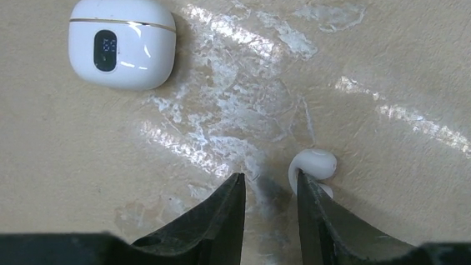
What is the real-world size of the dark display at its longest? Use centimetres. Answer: 1.8 cm
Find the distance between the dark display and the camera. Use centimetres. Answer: 15.1 cm
